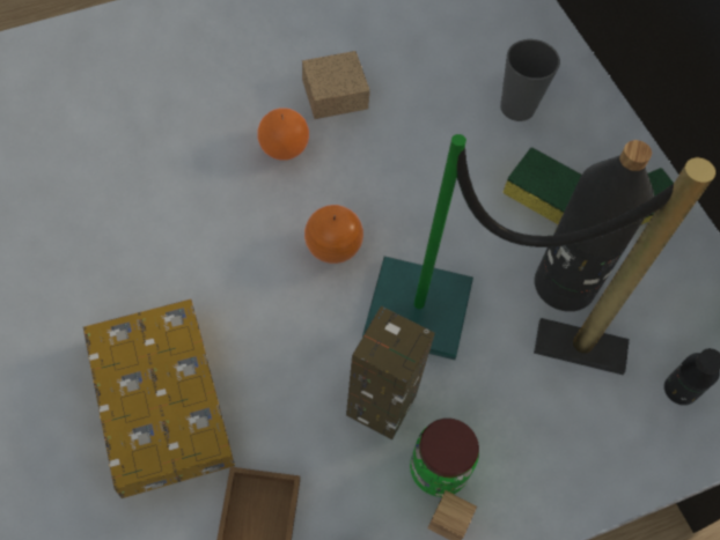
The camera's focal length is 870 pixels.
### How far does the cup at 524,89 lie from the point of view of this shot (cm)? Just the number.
130.3

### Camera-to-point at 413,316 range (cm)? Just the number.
119.1

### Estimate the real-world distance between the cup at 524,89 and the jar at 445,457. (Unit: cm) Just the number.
58.1

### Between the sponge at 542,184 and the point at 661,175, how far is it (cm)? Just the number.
18.5

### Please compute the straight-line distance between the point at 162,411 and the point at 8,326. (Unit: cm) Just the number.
27.1

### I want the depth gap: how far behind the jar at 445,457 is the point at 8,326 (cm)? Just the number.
15.5

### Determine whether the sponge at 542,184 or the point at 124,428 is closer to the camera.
point at 124,428

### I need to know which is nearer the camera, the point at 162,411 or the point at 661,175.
point at 162,411

